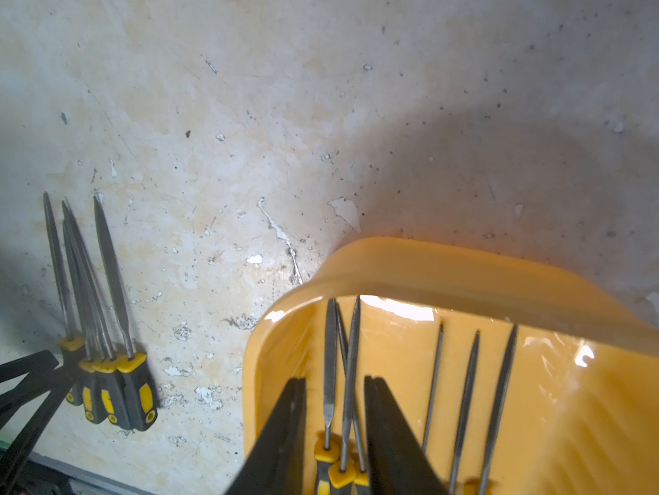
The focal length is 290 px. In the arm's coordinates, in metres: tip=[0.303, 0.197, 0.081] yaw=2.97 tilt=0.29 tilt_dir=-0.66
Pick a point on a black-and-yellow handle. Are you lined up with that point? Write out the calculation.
Black-and-yellow handle: at (141, 401)
Going straight down, the gripper lands at: (361, 282)
Error right in the picture ~ -0.164 m
Error up in the picture ~ -0.115 m
Picture right, in the arm's axes = (cos(yaw), sin(yaw)) = (cos(2.97), sin(2.97)) = (-0.985, 0.171)
Picture up, in the arm's axes = (-sin(yaw), cos(yaw)) = (-0.171, -0.985)
Move = error right * picture right + error up * picture up = -0.164 * (-0.985, 0.171) + (-0.115) * (-0.171, -0.985) = (0.181, 0.085) m
Goal = tip + move = (0.303, 0.197) + (0.181, 0.085) = (0.484, 0.282) m
Distance to move = sqrt(0.181**2 + 0.085**2) = 0.200 m
Lined up (within 0.02 m)? 0.200 >= 0.02, so no
